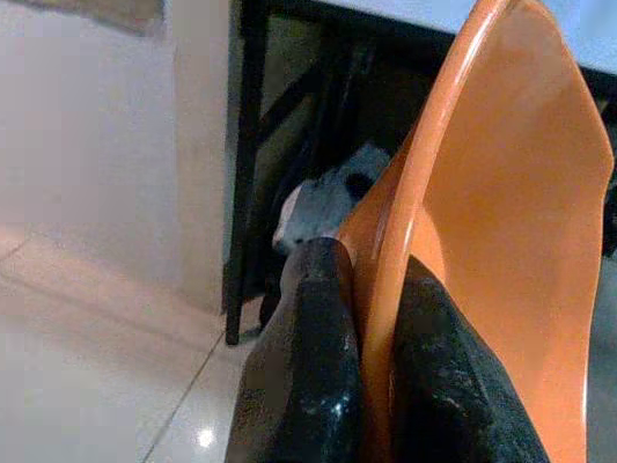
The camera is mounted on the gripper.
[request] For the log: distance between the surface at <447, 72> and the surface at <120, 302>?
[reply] They're about 100.9 cm apart.
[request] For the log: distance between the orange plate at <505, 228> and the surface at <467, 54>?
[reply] They're about 11.1 cm apart.
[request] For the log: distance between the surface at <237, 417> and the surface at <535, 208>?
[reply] They're about 14.6 cm apart.
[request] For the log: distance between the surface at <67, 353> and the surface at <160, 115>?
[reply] They're about 47.7 cm apart.
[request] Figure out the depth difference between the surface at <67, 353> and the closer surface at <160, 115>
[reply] 12.3 cm farther.
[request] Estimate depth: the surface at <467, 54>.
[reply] Around 7.3 cm.
